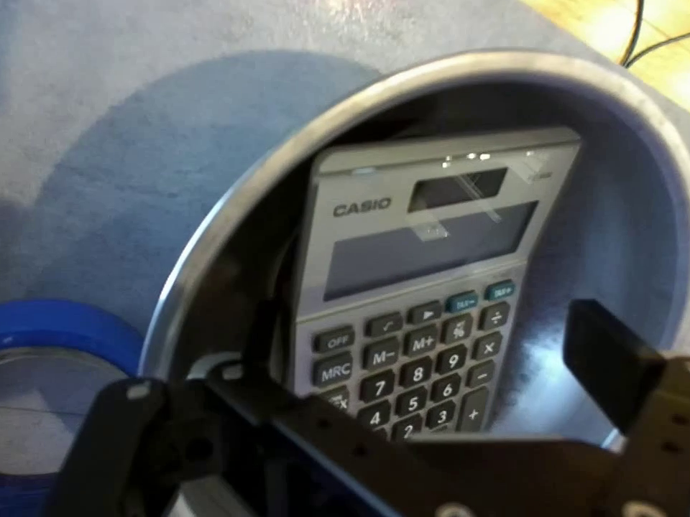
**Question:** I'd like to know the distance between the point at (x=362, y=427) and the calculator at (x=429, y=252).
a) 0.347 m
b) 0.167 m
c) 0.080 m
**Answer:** c

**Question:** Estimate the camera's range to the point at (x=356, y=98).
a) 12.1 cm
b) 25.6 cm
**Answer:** a

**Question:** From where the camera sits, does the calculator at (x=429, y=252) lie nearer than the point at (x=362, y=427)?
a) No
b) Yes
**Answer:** a

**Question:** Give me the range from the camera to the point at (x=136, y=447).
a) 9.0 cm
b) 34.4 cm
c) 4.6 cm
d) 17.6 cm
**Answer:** a

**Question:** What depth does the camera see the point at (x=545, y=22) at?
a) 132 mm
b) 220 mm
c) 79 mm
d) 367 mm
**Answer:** b

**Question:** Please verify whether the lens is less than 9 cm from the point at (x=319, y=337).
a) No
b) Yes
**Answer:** a

